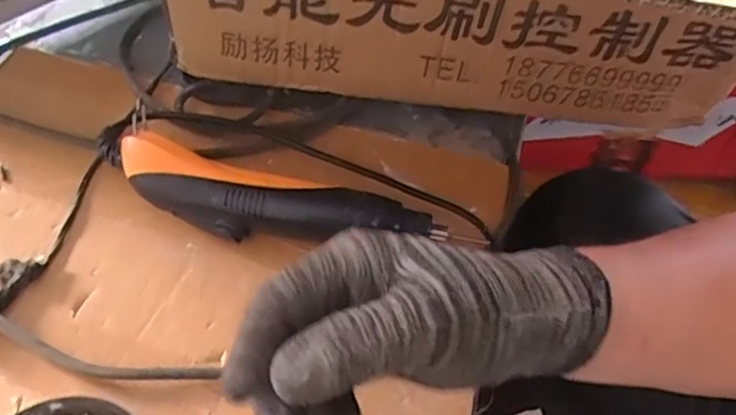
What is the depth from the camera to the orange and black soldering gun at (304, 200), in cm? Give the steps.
Opposite edges: (120, 146), (449, 238)
Physical size across the view ≈ 23.4 cm
Size in the image = √((449 - 120)² + (238 - 146)²) = 342 px
Focal length ≈ 630 px
Depth = focal length · physical size / size in the image = 630 · 23.4 / 342 = 43.1 cm
